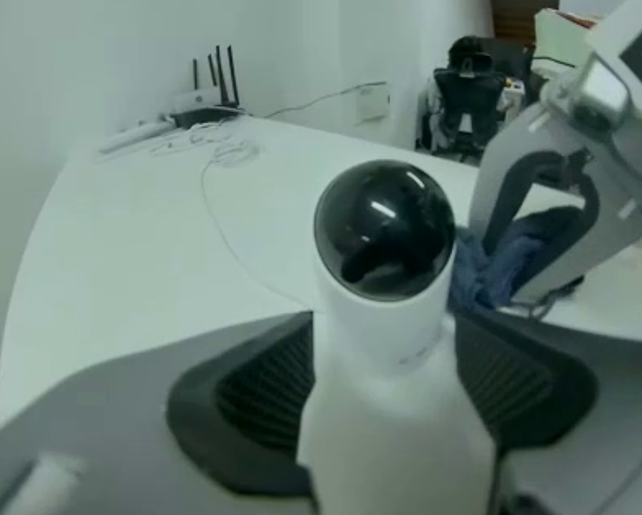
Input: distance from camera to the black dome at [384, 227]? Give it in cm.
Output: It's about 7.2 centimeters away.
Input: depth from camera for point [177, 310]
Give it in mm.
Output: Approximately 200 millimeters.
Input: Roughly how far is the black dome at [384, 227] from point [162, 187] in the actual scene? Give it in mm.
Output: approx 417 millimeters
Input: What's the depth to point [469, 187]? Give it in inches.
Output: Point [469, 187] sits about 10.6 inches away.
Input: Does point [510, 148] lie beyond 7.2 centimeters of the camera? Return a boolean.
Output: True
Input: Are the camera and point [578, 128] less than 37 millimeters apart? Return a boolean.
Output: False
